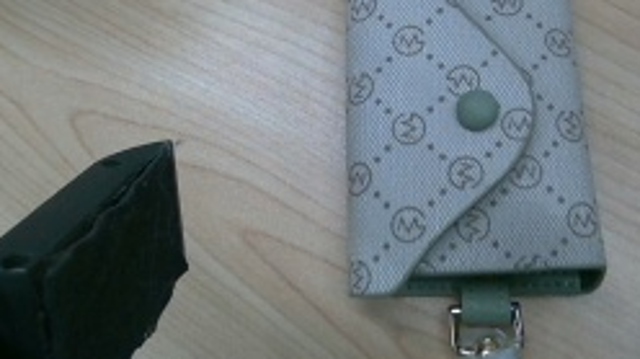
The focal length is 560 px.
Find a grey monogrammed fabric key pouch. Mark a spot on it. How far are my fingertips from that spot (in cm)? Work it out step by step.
Where the fingertips would meet: at (420, 161), depth ≈ 11.2 cm
Grey monogrammed fabric key pouch: at (473, 202), depth ≈ 13.5 cm
Ahead = object depth - fingertip depth = 13.5 - 11.2 = 2.3 cm
Right of the fingertips ≈ 1.5 cm
Down from the fingertips ≈ 1.1 cm
Distance = √(ahead² + right² + down²) = √(2.3² + 1.5² + 1.1²) = 3.0 cm
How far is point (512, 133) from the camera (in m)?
0.140
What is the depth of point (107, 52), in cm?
18.0
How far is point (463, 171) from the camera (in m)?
0.137
